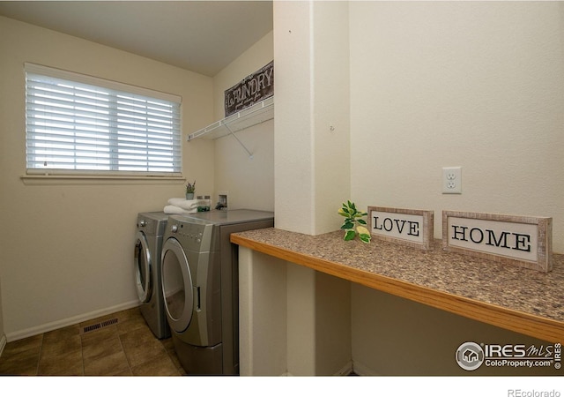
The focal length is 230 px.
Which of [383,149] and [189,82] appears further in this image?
[189,82]

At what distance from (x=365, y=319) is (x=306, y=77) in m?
1.38

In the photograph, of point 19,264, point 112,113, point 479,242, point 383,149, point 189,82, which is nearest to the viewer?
point 479,242

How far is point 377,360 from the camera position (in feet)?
4.26

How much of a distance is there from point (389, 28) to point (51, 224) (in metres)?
2.78

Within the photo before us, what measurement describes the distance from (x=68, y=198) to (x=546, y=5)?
3.04 m

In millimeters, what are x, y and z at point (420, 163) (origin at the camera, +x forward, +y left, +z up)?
(1103, -662, 166)

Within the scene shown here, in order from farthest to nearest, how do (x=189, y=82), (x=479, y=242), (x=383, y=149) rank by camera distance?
(x=189, y=82)
(x=383, y=149)
(x=479, y=242)

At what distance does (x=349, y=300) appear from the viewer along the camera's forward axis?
1.40 metres

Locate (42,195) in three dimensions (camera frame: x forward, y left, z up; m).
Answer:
(1.87, 1.93, 0.02)

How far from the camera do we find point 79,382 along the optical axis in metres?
0.68

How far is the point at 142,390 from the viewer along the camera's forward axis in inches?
26.4

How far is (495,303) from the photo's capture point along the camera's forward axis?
0.50m

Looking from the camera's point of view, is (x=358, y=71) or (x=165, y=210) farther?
(x=165, y=210)

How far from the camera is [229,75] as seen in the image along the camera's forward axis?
244 centimetres

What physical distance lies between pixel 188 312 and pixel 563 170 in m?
1.74

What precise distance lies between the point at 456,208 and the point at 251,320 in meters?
1.10

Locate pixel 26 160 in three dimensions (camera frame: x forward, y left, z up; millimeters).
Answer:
(1814, 2004, 301)

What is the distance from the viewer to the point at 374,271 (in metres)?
0.70

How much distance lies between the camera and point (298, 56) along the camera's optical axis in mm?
1210

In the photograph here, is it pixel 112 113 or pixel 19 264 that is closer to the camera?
pixel 19 264

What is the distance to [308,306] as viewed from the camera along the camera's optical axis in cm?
123

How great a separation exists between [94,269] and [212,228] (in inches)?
64.2
